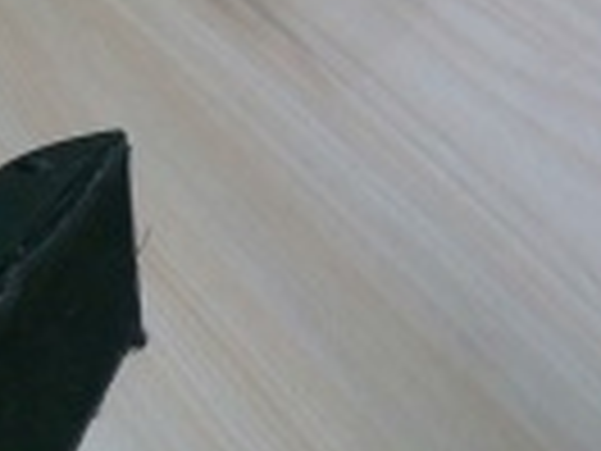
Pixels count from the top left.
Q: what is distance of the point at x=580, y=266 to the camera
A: Approx. 24.9 cm.
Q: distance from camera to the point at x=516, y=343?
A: Approx. 24.5 cm.
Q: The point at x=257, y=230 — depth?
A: Approx. 27.2 cm.
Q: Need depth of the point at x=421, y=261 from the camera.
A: Approx. 25.9 cm.
